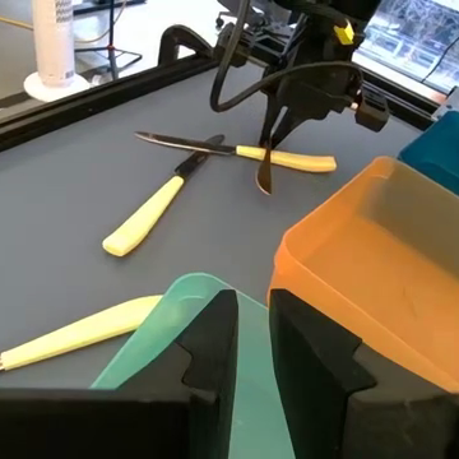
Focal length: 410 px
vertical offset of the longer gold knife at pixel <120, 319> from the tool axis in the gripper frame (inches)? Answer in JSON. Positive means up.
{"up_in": -3.6}
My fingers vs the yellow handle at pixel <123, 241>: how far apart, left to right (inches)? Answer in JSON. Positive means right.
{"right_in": -3.1}
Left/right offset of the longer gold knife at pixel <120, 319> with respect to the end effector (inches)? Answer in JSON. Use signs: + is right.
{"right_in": -2.8}
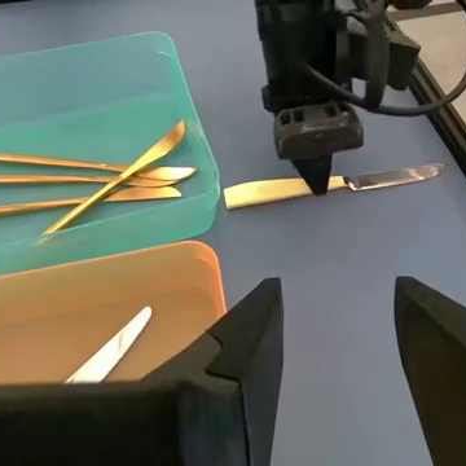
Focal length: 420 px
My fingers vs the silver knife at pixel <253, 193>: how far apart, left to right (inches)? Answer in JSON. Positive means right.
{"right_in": -1.9}
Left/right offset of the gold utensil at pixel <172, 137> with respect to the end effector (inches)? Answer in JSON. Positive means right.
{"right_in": -5.0}
